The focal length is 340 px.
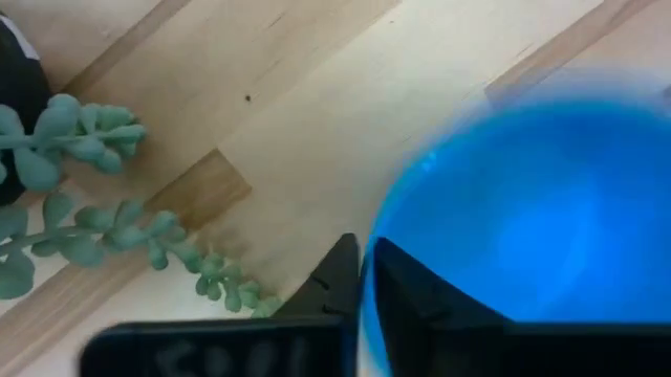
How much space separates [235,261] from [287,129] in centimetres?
6.7

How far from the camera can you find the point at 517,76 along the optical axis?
0.483ft

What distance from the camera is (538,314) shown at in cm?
14.4

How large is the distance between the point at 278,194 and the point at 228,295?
0.05 meters

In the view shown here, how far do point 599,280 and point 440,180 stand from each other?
0.257 feet

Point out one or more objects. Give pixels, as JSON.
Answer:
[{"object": "small green trailing plant", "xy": [95, 211]}]

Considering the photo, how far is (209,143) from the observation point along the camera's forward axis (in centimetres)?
14.7

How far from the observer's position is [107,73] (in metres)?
0.14

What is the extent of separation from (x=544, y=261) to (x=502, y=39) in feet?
0.31

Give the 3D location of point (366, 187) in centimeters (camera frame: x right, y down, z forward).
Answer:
(1.3, -0.2, 15.6)

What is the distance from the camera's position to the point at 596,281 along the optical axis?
5.44 inches

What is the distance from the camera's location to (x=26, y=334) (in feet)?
0.54

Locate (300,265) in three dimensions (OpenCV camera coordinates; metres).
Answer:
(-0.018, 0.036, 0.163)

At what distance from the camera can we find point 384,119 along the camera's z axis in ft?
0.49

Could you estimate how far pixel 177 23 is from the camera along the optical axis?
134mm
